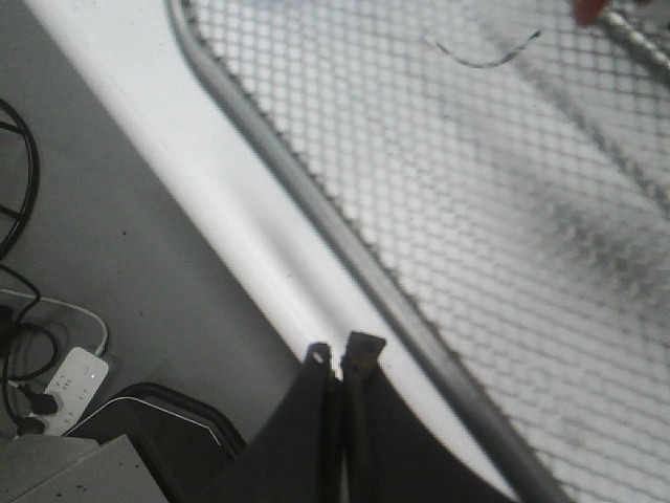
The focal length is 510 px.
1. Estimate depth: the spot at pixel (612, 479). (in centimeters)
About 16.2 cm from the camera.
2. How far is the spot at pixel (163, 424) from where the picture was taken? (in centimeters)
It's about 75.3 cm away.
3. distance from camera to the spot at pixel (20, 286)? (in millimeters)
About 938 mm.
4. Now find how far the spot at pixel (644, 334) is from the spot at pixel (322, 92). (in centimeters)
Just about 14.4 cm.
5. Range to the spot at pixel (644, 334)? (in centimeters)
The spot at pixel (644, 334) sits about 17.3 cm away.
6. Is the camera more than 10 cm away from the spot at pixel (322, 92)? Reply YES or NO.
YES
